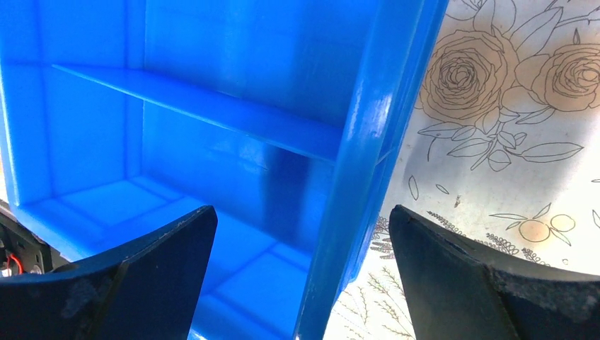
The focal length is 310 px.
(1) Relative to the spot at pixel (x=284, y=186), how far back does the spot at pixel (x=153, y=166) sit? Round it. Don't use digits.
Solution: Five centimetres.
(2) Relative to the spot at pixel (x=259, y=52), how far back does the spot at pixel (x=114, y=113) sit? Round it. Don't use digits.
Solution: Three centimetres.
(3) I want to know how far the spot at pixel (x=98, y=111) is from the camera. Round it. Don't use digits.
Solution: Twenty centimetres.
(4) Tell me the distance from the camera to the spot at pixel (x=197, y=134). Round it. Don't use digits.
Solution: Twenty-one centimetres.
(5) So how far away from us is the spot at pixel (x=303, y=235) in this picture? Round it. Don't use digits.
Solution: Nineteen centimetres.
